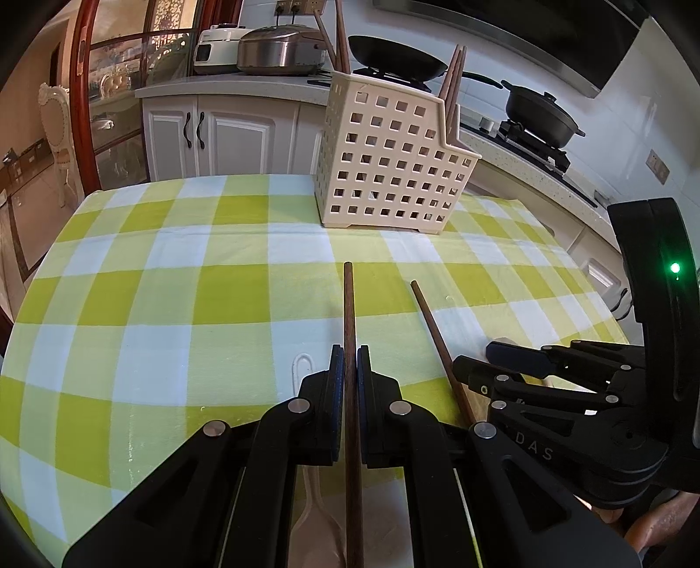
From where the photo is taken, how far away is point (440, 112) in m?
0.181

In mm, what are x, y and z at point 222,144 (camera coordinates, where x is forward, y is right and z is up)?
(665, -393, 439)

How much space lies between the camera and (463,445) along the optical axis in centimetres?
6.6

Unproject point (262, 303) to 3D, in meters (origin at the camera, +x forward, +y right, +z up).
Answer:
(0.185, -0.064, -0.011)

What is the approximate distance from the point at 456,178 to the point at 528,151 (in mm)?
562

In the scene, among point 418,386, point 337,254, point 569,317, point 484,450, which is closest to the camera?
point 484,450

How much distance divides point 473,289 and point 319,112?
530 mm

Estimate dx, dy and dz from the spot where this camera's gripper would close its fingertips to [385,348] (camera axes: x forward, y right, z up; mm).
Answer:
(52, 23, -6)

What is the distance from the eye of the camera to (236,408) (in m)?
0.132

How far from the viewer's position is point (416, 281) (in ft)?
0.773

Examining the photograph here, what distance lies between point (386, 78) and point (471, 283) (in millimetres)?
680

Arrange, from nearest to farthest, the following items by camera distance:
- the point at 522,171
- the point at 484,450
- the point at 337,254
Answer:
the point at 484,450 → the point at 337,254 → the point at 522,171

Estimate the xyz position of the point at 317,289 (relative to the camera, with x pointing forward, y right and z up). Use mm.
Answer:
(205, -27, -1)

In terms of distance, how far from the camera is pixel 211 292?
0.593 ft

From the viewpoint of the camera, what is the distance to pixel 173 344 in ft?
0.478

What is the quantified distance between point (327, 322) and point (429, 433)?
0.128 m

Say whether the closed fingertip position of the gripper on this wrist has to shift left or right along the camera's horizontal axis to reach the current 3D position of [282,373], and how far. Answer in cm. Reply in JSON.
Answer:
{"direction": "left", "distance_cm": 4.2}

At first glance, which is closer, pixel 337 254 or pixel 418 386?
pixel 418 386

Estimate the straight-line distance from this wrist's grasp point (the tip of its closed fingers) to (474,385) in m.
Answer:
0.078

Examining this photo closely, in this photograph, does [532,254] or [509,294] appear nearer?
[509,294]

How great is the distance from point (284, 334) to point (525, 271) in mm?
302

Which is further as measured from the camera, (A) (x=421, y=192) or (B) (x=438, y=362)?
(A) (x=421, y=192)

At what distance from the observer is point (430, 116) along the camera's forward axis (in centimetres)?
18.5

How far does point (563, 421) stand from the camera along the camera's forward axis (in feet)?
0.228

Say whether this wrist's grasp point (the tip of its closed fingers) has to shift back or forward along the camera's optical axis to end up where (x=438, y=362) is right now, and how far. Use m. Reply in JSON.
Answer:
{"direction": "forward", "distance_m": 0.051}

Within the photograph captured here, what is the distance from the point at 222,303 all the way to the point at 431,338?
0.513ft

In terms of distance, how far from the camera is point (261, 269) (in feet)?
0.677
